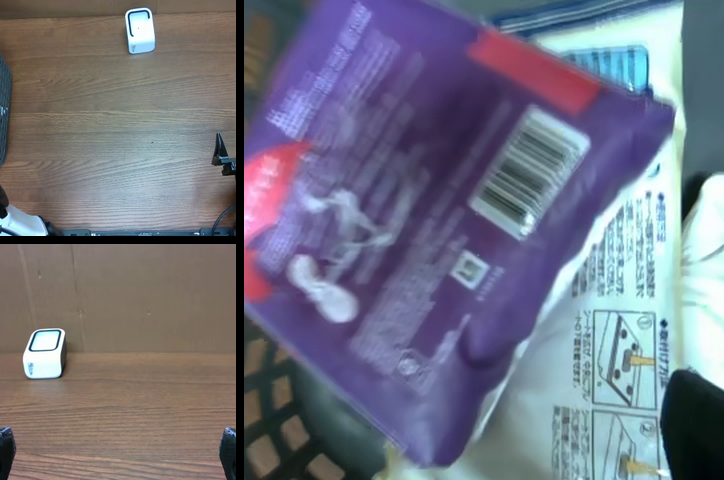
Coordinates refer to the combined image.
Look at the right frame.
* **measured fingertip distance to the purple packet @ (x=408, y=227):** 55 millimeters.
